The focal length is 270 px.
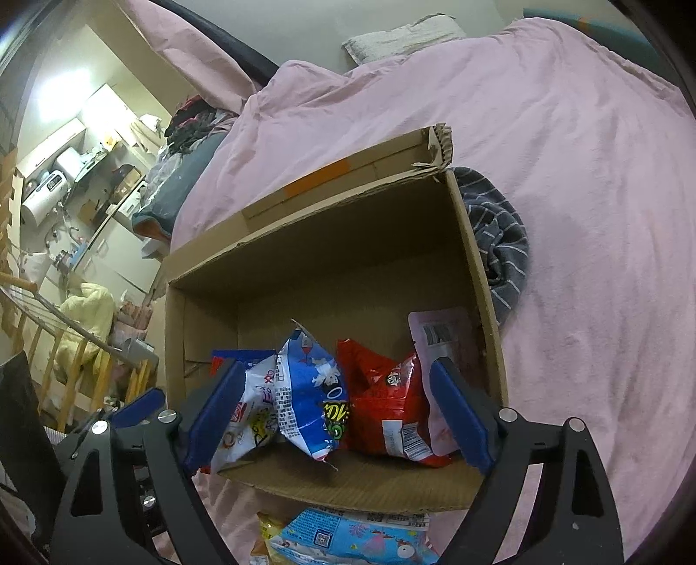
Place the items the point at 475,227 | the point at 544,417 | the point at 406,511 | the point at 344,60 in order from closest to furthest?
the point at 406,511 → the point at 544,417 → the point at 475,227 → the point at 344,60

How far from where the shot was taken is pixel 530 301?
194mm

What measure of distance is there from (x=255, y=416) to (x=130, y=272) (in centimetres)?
261.0

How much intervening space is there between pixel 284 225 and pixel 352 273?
3.98 inches

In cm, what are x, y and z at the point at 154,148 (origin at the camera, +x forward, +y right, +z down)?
(210.4, -197.2, -152.5)

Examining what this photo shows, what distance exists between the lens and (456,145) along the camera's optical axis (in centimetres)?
34.0

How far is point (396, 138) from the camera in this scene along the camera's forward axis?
0.920ft

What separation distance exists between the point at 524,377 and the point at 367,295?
0.522 ft

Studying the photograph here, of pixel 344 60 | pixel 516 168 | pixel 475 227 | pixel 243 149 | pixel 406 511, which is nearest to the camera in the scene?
pixel 406 511

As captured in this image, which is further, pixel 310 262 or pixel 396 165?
pixel 396 165

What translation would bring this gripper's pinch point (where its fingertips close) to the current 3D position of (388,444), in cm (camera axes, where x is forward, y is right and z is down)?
(2.9, 3.4, 6.9)

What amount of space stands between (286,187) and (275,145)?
0.37m

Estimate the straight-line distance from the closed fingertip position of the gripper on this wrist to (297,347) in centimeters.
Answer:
5.6

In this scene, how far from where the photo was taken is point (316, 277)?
27.2 cm

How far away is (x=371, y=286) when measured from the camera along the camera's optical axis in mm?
247

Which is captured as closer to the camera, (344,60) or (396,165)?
(396,165)

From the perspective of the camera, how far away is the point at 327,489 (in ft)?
0.45

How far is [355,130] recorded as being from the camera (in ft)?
1.85

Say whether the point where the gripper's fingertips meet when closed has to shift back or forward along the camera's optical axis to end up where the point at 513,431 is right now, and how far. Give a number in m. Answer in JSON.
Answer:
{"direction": "back", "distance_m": 0.069}

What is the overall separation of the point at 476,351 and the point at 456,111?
17.72 inches

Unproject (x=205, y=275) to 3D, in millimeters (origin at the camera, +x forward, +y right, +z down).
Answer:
(236, -126, -13)

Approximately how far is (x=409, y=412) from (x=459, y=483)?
0.203 feet

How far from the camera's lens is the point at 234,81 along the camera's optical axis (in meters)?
0.75

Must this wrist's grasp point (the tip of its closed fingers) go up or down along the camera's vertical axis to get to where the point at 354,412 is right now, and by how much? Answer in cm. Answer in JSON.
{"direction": "down", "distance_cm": 5.4}

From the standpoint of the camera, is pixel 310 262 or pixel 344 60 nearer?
pixel 310 262

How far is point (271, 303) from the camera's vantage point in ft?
0.99

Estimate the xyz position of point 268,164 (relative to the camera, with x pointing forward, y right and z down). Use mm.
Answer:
(577, -163, -298)
